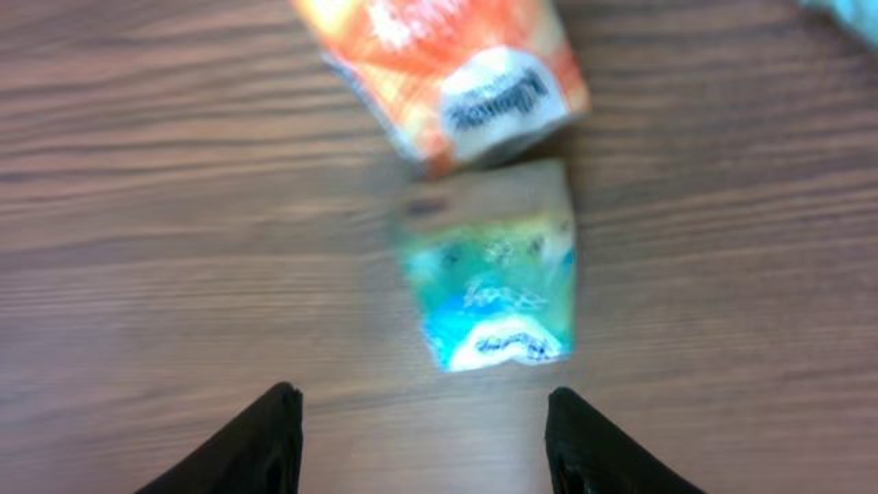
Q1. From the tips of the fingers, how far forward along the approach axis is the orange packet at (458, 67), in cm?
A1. 5.0 centimetres

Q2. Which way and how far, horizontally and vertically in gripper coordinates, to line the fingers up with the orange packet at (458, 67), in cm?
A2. right: 0.6 centimetres; up: 6.5 centimetres

